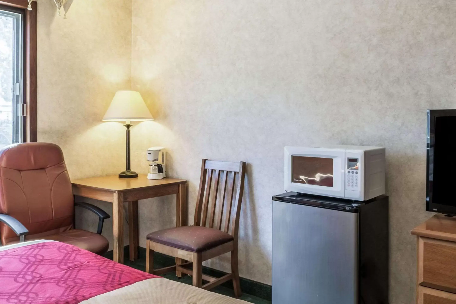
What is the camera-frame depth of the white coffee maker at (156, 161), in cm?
343.8
